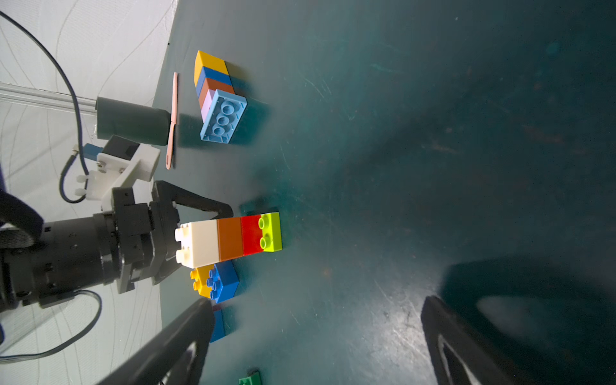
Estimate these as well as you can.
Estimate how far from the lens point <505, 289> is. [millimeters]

Somewhere near 87 millimeters.

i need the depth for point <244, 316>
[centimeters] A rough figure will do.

The camera is 24 centimeters from point <244, 316>.

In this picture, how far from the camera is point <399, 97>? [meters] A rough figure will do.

About 0.12 meters.

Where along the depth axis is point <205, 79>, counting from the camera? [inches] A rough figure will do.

It's about 10 inches away.

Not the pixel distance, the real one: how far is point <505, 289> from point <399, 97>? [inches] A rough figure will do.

About 4 inches, straight-line.

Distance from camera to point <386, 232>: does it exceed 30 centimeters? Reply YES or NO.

NO.

